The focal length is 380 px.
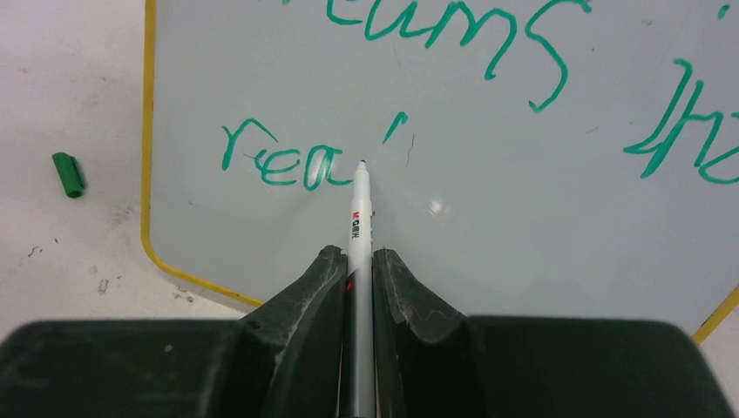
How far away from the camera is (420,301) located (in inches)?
3.45

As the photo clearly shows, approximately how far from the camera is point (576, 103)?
0.176m

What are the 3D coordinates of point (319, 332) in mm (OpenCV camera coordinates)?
(-9, 23, 69)

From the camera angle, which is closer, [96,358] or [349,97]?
[96,358]

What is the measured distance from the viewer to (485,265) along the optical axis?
217 mm

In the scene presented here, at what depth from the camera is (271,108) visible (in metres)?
0.206

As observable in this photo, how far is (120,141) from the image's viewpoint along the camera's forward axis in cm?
32.8

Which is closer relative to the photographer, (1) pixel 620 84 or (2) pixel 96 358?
(2) pixel 96 358

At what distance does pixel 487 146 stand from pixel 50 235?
32.0 centimetres

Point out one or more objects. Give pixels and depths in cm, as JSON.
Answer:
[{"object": "small green pen cap", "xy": [67, 174], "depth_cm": 29.8}, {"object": "slim white marker pen", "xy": [360, 213], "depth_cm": 15.9}, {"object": "rectangular white whiteboard", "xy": [540, 235], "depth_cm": 20.3}, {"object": "white table", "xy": [52, 70], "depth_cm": 35.5}]

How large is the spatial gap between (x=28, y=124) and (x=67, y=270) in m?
0.148

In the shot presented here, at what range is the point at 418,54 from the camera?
0.182m

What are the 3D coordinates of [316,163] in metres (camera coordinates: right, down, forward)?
(-0.028, -0.025, 0.213)

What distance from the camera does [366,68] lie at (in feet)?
0.620

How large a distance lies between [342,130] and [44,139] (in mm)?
288

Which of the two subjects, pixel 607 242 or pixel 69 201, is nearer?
pixel 607 242

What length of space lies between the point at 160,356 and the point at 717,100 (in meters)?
0.224

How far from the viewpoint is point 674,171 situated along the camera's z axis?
7.00 inches
